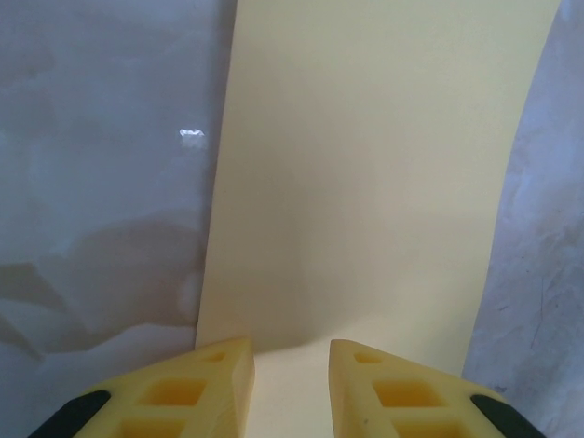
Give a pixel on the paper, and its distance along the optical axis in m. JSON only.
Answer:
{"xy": [368, 181], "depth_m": 0.095}

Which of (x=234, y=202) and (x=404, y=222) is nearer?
(x=234, y=202)

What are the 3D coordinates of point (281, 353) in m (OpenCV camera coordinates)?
(-0.003, 0.036, 0.097)

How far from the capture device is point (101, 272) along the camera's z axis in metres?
0.071

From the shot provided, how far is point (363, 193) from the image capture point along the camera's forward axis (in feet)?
0.312

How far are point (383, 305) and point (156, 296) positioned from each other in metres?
0.066

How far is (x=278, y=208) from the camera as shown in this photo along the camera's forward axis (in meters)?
0.085

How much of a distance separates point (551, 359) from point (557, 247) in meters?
0.065

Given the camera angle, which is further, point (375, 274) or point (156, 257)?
point (375, 274)

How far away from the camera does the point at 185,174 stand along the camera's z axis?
7.3cm

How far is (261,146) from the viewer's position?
7.9 centimetres

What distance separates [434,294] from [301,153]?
7.0cm

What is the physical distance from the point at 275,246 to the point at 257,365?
0.033 m

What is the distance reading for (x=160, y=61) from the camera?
0.215 feet

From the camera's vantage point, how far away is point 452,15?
0.092m

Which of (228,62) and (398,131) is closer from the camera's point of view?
(228,62)

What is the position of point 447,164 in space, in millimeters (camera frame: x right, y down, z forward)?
(45, -16, 106)

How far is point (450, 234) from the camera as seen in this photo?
0.115 meters
